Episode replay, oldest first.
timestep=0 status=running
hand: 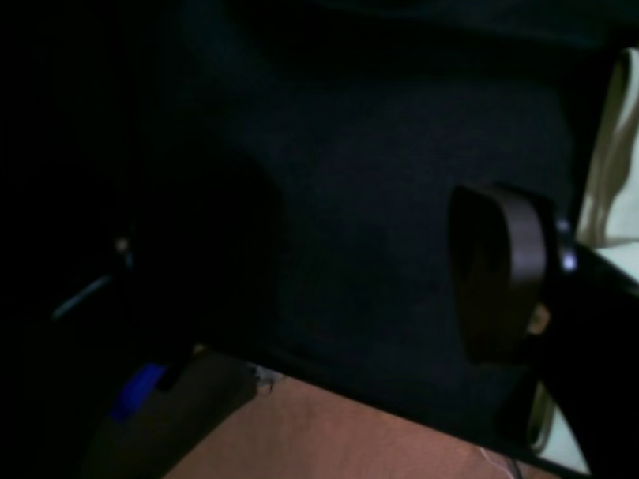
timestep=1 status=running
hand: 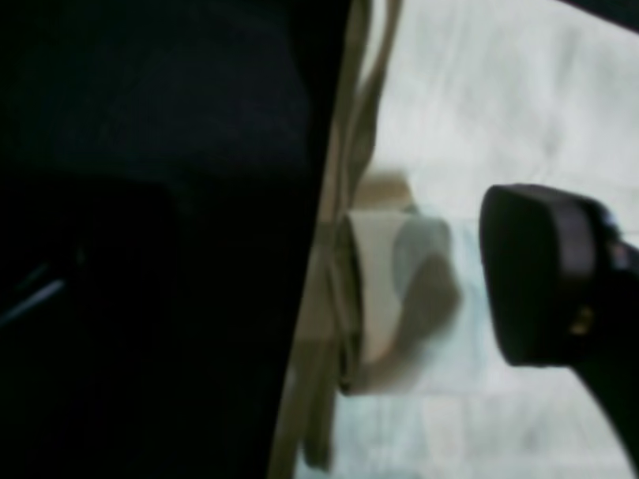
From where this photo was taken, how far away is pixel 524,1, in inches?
5.3 inches
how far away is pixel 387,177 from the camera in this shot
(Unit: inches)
4.5 inches
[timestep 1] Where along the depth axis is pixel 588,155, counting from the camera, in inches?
5.2 inches
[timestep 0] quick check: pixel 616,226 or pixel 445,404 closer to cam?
pixel 616,226
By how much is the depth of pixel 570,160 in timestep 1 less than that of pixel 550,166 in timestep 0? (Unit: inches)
1.9 inches
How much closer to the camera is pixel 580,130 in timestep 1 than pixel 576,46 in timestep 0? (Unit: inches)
1.5 inches
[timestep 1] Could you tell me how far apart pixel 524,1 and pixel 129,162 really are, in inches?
5.2 inches
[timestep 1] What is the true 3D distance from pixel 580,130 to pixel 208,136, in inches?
4.4 inches
